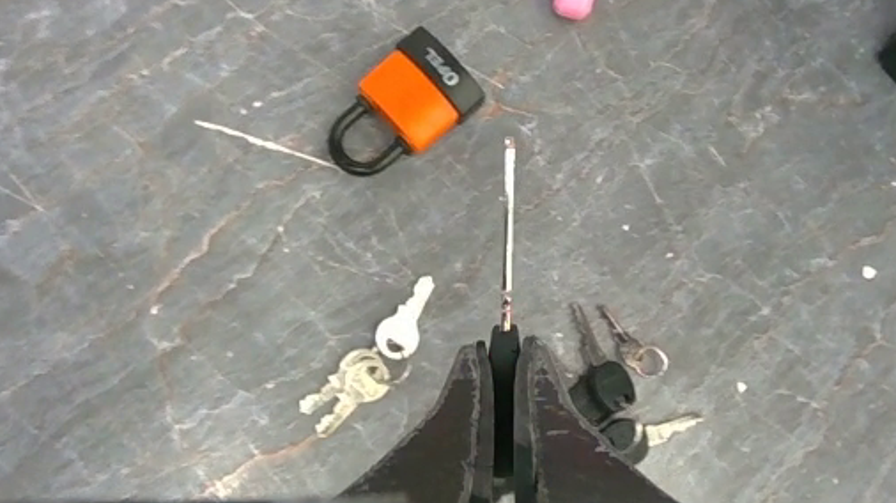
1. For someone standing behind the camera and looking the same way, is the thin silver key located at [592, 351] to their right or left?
right
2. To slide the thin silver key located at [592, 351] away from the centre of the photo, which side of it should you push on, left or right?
left
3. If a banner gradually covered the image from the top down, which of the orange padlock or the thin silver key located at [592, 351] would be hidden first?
the orange padlock
